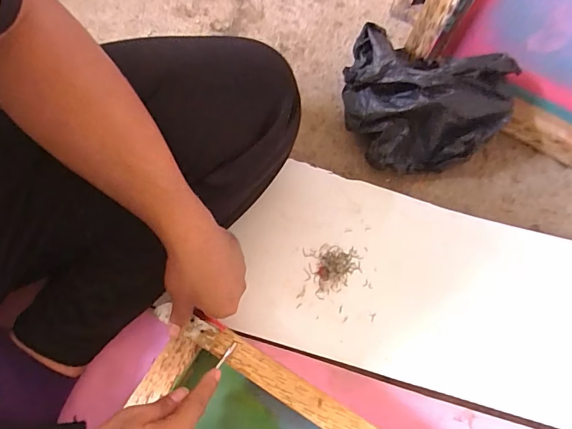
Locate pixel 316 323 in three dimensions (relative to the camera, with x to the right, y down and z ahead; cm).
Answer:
(3.7, 13.5, 52.4)

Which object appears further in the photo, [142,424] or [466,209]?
[466,209]

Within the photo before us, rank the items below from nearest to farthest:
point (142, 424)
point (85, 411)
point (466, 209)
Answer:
1. point (142, 424)
2. point (85, 411)
3. point (466, 209)

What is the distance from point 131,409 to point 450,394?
0.360 meters

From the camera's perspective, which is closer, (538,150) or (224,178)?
(224,178)

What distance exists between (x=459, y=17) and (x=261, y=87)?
285mm

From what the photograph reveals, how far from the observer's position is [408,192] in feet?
1.912

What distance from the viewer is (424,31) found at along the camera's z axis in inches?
21.49

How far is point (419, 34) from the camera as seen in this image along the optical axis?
55.7 centimetres

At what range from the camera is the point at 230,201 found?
46.1cm

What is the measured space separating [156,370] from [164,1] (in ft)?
1.814

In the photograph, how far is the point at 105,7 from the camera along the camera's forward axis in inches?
25.65

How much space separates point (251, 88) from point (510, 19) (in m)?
0.315

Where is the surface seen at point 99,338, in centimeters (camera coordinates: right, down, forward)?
(-21.0, 13.9, 46.2)

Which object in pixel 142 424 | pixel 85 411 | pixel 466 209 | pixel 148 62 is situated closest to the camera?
pixel 142 424

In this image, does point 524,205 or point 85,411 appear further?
point 524,205

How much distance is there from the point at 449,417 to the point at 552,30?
0.455 metres

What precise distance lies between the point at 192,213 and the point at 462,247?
1.200 ft

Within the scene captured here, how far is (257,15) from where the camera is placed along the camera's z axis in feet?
2.174

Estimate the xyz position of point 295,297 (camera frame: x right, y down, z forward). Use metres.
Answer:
(0.011, 0.105, 0.533)

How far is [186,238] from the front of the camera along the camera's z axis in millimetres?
371

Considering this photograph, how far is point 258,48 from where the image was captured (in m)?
0.454

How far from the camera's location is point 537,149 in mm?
601
